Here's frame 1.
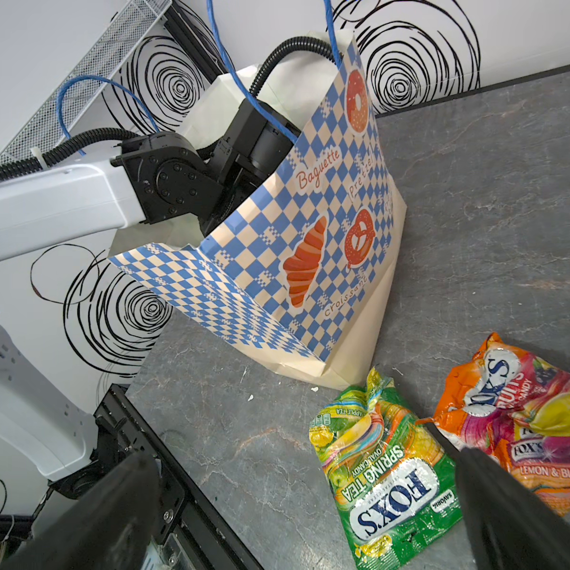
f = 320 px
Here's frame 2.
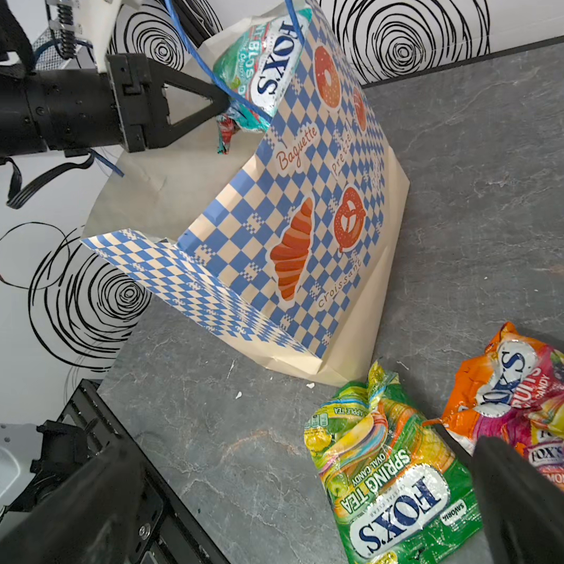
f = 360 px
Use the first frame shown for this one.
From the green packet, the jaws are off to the left as seen in the photo.
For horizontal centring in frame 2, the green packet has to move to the left.
